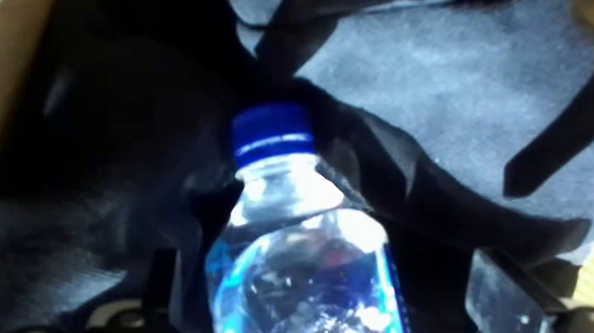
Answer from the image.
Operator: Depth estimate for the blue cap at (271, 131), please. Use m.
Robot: 0.17 m.
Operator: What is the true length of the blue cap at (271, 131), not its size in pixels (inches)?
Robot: 1 in.
